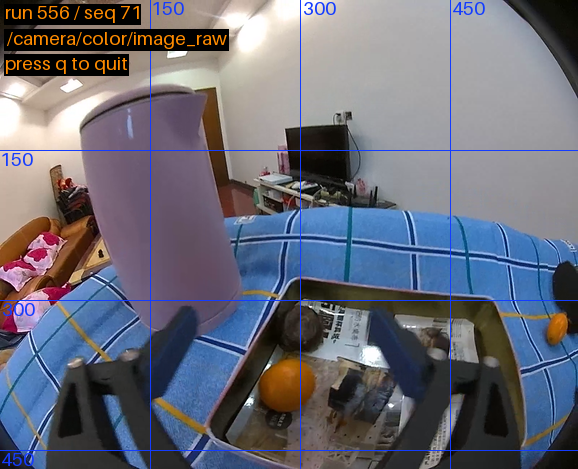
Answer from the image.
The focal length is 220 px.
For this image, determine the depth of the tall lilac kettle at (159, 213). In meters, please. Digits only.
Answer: 0.15
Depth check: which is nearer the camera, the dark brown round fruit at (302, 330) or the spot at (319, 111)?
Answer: dark brown round fruit at (302, 330)
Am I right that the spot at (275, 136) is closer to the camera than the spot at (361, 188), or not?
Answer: no
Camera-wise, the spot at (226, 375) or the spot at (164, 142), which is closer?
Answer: spot at (164, 142)
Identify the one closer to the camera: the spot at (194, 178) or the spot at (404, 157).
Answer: spot at (194, 178)
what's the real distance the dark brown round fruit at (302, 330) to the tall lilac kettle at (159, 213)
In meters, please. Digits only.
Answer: 0.15
